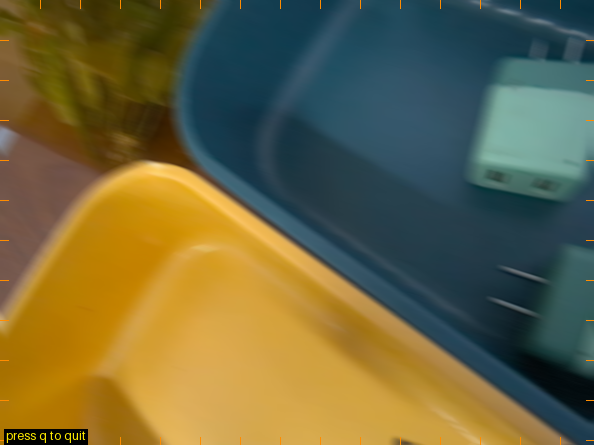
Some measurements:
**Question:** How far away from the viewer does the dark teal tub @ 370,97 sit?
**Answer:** 22.9cm

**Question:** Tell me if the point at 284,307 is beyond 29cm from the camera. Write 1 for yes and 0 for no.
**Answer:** 0

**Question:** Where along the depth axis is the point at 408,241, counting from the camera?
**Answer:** 19.4cm

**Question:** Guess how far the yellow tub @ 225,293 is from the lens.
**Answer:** 20.9cm

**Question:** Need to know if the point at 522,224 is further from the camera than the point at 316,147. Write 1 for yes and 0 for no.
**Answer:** 0

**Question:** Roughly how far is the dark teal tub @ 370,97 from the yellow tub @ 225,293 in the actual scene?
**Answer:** 13.6cm

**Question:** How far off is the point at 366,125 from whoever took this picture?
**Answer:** 22.5cm

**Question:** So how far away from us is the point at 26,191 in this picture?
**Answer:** 29.1cm

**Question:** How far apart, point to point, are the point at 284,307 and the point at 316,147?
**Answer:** 9.1cm

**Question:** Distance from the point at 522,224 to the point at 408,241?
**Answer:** 5.1cm

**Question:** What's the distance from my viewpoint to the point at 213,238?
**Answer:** 21.3cm

